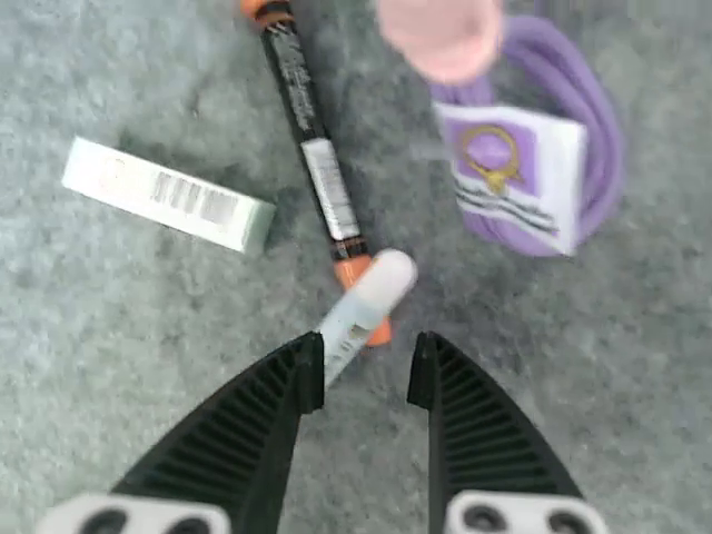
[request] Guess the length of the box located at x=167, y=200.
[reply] 6 centimeters
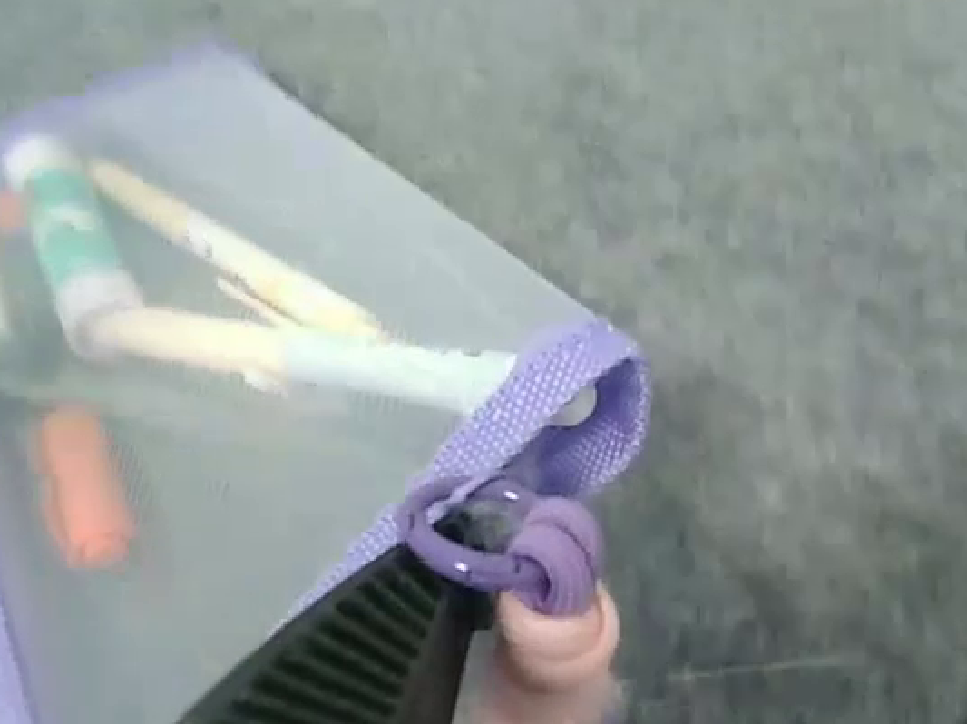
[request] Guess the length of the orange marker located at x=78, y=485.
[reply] 4 centimeters
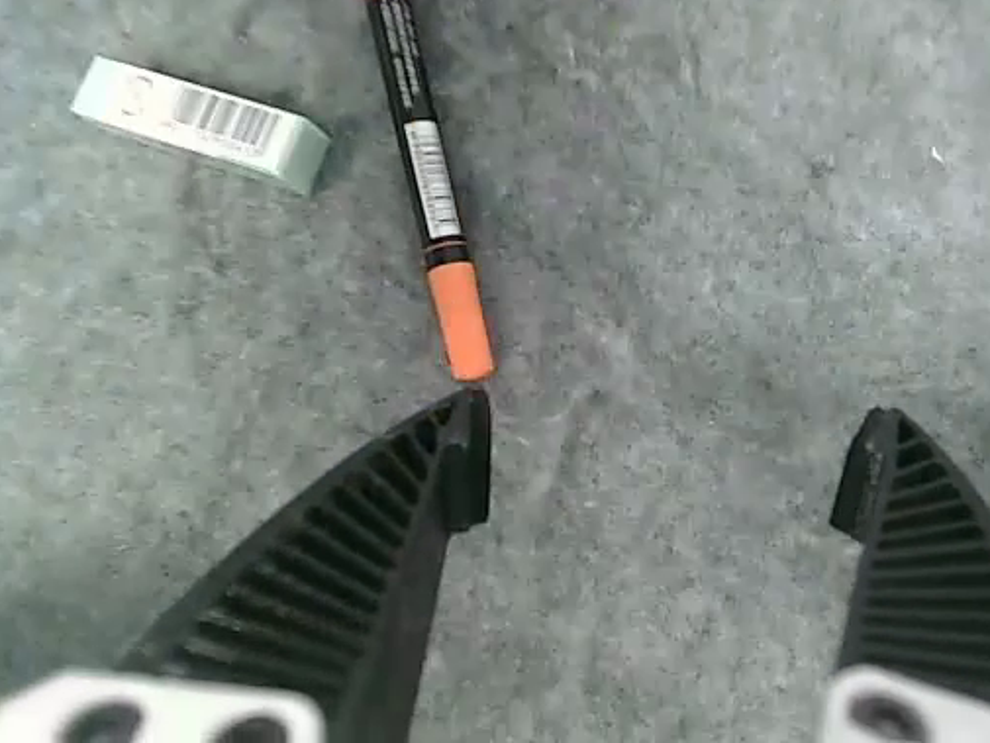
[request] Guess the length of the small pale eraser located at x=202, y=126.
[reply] 6 centimeters
